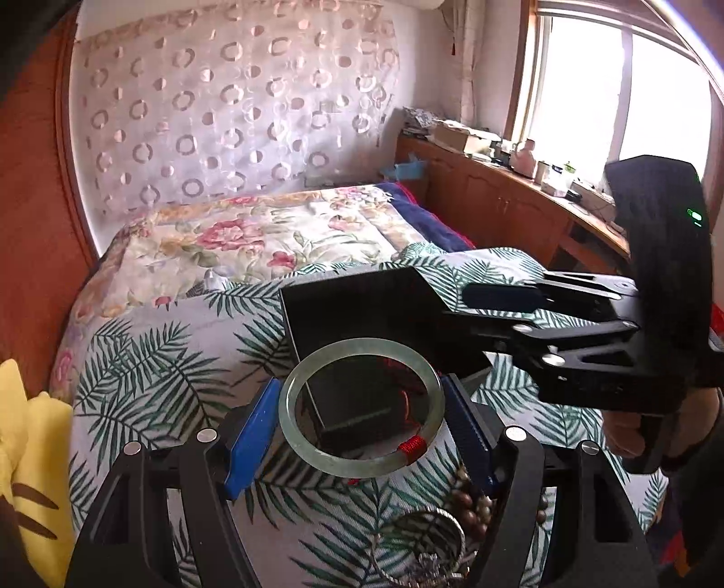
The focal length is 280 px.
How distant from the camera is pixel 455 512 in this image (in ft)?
0.484

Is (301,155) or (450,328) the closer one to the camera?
(450,328)

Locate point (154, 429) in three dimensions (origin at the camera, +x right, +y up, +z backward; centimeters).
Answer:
(-17.2, -10.0, -16.6)

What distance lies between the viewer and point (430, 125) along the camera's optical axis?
5.556 feet

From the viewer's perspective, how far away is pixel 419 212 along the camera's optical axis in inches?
47.94

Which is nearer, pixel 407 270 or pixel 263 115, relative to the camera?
pixel 407 270

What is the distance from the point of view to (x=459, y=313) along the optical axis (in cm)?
14.1

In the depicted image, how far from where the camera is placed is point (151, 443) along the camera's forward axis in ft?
0.515

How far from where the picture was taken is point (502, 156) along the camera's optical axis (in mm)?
1482

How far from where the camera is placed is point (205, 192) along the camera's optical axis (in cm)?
162.3

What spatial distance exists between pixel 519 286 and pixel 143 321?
0.363 meters

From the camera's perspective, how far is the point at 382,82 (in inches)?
61.79

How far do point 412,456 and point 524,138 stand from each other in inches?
85.90

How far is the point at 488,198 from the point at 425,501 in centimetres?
162.1

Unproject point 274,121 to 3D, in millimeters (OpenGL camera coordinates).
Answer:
(-596, 1270, -1523)

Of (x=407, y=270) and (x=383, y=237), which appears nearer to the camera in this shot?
(x=407, y=270)

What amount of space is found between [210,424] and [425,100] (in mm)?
2488
